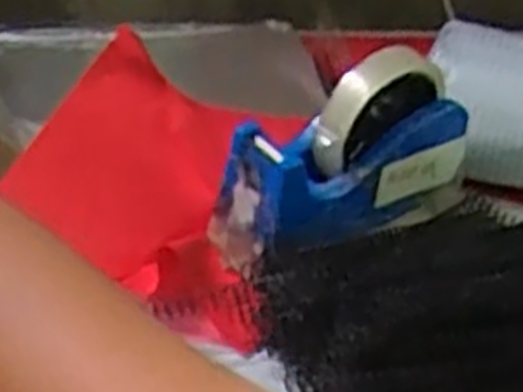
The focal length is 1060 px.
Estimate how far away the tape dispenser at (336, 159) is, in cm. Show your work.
Edges: (210, 240), (460, 103)
Real span ≈ 16.7 cm
Span in pixels = √((460 - 210)² + (240 - 103)²) = 285 px
Depth = focal length × real span / span in pixels = 1060 × 16.7 / 285 = 62.1 cm
